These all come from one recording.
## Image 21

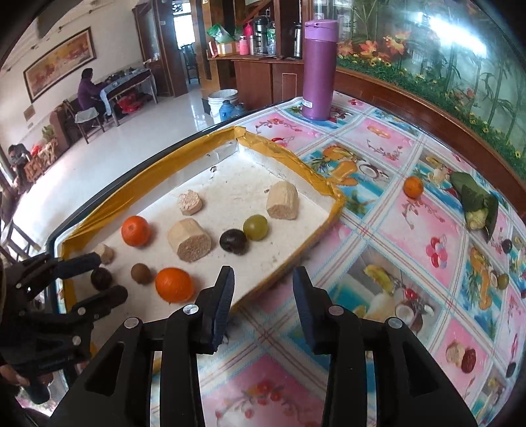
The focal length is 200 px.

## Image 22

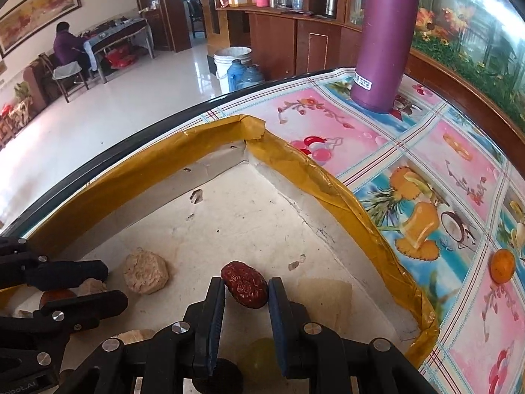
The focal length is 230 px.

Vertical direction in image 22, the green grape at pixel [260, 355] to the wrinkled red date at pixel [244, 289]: up.
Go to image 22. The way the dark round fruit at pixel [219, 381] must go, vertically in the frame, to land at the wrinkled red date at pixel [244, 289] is up.
